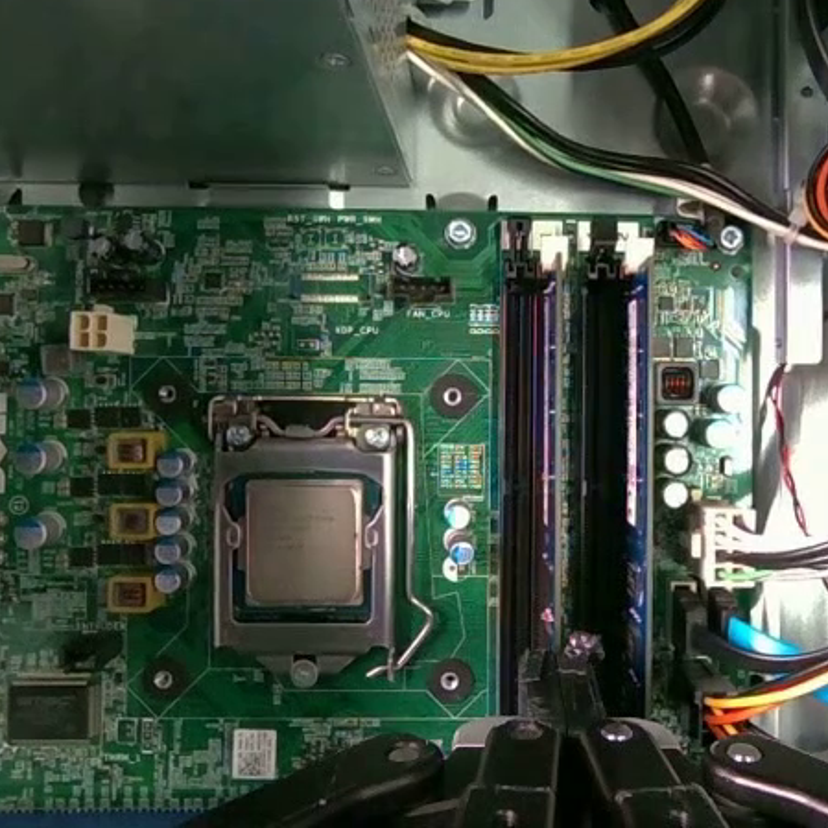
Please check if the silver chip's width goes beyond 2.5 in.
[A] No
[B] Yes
A
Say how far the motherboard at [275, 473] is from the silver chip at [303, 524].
0.6 in
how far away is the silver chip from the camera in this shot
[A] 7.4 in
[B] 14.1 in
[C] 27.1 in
A
